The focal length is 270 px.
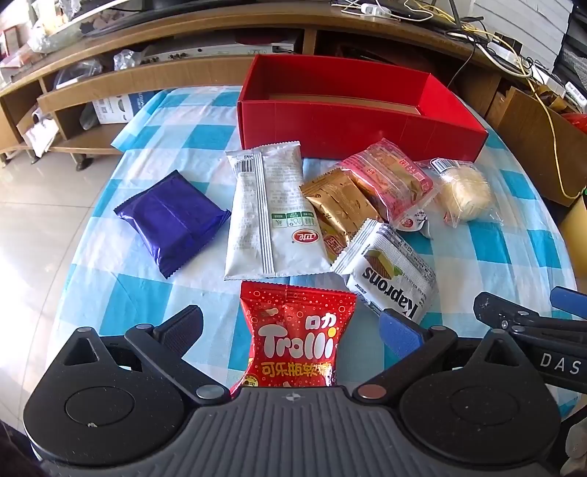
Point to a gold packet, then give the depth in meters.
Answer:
(338, 206), 0.212 meters

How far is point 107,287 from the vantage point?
0.194m

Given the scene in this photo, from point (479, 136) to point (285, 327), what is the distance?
0.294 meters

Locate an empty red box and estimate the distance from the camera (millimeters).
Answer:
(352, 127), 254 millimeters

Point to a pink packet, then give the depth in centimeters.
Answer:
(389, 180), 22.0 centimeters

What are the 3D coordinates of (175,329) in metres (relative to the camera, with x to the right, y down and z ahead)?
(-0.048, 0.034, 0.103)

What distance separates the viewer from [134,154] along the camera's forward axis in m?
0.288

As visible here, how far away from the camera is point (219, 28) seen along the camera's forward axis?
0.326 m

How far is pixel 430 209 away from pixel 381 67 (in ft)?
0.831

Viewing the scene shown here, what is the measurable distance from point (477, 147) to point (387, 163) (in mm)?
145

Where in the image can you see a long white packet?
(270, 217)

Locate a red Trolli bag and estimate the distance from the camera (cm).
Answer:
(297, 338), 16.8 cm

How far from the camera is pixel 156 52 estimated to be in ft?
1.293

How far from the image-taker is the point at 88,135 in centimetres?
56.7

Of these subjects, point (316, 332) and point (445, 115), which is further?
point (445, 115)

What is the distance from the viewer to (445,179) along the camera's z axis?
0.237m

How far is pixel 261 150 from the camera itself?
0.779ft

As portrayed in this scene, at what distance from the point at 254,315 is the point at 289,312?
0.023 meters

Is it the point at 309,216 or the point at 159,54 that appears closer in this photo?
the point at 309,216

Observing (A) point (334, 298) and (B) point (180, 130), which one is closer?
(A) point (334, 298)

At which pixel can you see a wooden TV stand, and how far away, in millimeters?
(154, 73), 389 millimeters

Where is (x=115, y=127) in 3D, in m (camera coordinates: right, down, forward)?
(-0.481, -0.324, 0.577)

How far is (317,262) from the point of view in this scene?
19.1cm
